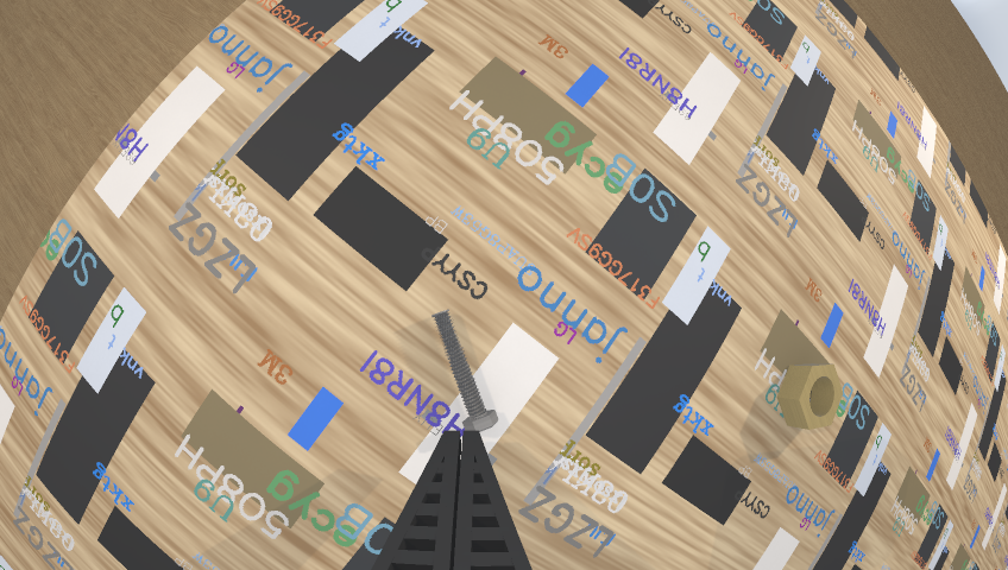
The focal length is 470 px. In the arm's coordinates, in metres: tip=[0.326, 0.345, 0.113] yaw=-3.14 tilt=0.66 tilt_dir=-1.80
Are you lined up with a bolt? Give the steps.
Bolt: pixel (464, 378)
Where the gripper would land if lowered vertically: (456, 426)
Gap right in the image ≈ 0.001 m
Gap up in the image ≈ 0.016 m
Image right, in the arm's axes = (cos(yaw), sin(yaw)) = (cos(-3.14), sin(-3.14)) = (-1.000, -0.002)
Image up, in the arm's axes = (-sin(yaw), cos(yaw)) = (0.002, -1.000)
Move = gap right * image right + gap up * image up = 0.001 * (-1.000, -0.002) + 0.016 * (0.002, -1.000) = (-0.001, -0.016) m
New position = tip + move = (0.326, 0.345) + (-0.001, -0.016) = (0.325, 0.329) m
Distance to move = sqrt((-0.001)^2 + (-0.016)^2) = 0.016 m
Lined up (within 0.02 m)? 0.016 < 0.02, so yes
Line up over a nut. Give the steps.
Nut: pixel (819, 399)
Where the gripper would land if lowered vertically: (456, 426)
Gap right in the image ≈ 0.151 m
Gap up in the image ≈ -0.003 m
Image right, in the arm's axes = (cos(yaw), sin(yaw)) = (cos(-3.14), sin(-3.14)) = (-1.000, -0.002)
Image up, in the arm's axes = (-sin(yaw), cos(yaw)) = (0.002, -1.000)
Move = gap right * image right + gap up * image up = 0.151 * (-1.000, -0.002) + (-0.003) * (0.002, -1.000) = (-0.151, 0.003) m
New position = tip + move = (0.326, 0.345) + (-0.151, 0.003) = (0.175, 0.348) m
Distance to move = sqrt((-0.151)^2 + 0.003^2) = 0.151 m
Lined up before moving (within 0.02 m)? 0.151 >= 0.02, so no
